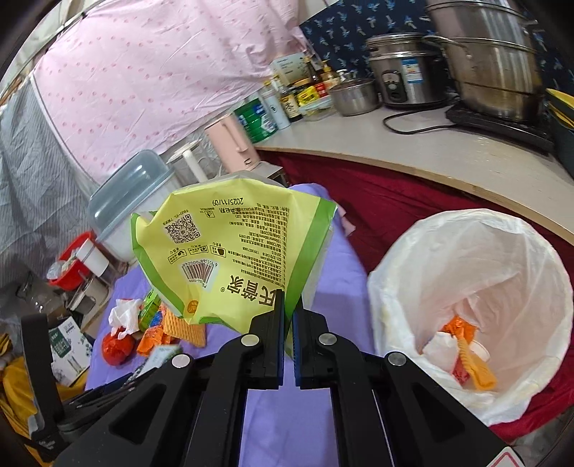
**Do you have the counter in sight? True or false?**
True.

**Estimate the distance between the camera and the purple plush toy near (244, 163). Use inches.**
Not in this picture.

